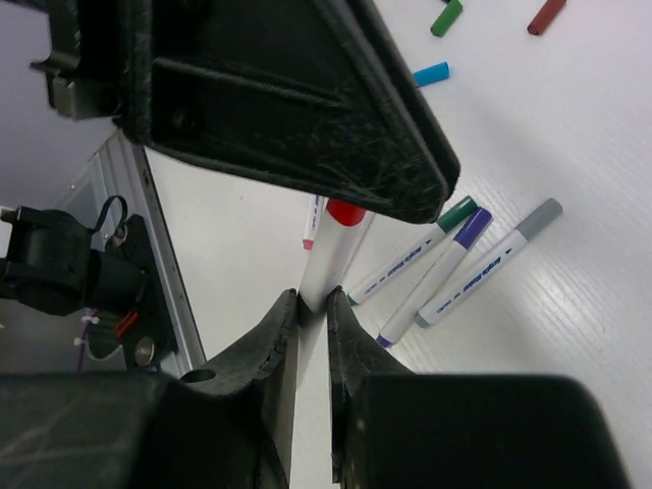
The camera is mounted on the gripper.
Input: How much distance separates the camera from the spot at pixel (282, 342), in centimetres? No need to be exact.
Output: Looks like 10 centimetres.
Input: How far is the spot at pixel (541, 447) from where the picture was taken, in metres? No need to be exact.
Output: 0.03 metres from the camera.
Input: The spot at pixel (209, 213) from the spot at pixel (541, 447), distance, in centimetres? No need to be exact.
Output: Close to 44 centimetres.
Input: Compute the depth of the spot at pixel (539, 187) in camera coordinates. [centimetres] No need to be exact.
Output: I'd estimate 27 centimetres.
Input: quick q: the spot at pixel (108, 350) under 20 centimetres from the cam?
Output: No.
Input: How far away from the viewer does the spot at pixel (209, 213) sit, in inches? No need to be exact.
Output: 17 inches or so.
